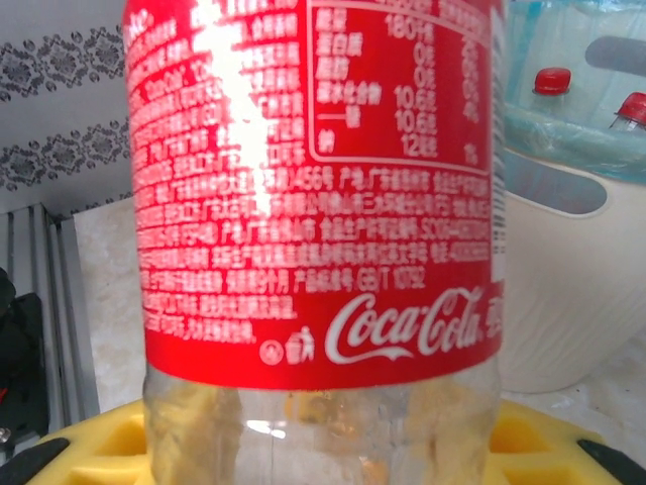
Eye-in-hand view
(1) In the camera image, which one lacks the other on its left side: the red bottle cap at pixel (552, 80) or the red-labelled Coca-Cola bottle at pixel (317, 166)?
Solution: the red-labelled Coca-Cola bottle
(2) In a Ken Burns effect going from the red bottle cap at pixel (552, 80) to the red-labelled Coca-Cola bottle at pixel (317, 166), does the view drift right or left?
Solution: left
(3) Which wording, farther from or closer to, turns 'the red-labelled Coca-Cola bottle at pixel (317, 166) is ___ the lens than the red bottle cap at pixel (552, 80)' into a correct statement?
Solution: closer to
